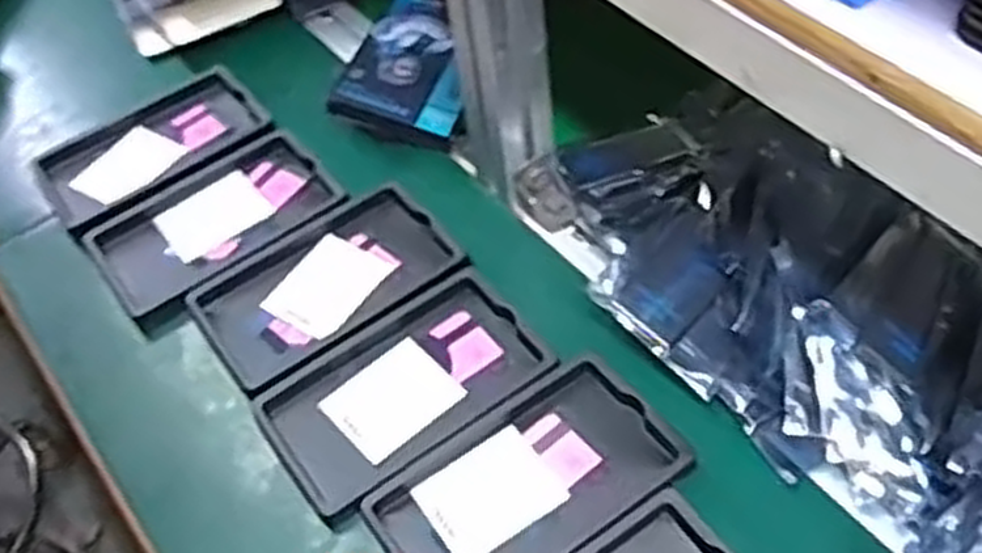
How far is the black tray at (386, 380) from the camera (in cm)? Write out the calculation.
Opposite edges: (284, 468), (510, 309)
Physical size ≈ 16.2 cm
Apparent size = √((510 − 284)² + (468 − 309)²) = 276 px
Focal length ≈ 1020 px
Distance from the camera = focal length × physical size / apparent size = 1020 × 16.2 / 276 = 59.9 cm
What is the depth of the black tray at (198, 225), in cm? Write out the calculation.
Opposite edges: (106, 280), (314, 157)
Physical size ≈ 16.5 cm
Apparent size = √((314 − 106)² + (280 − 157)²) = 242 px
Distance from the camera = focal length × physical size / apparent size = 1020 × 16.5 / 242 = 69.5 cm
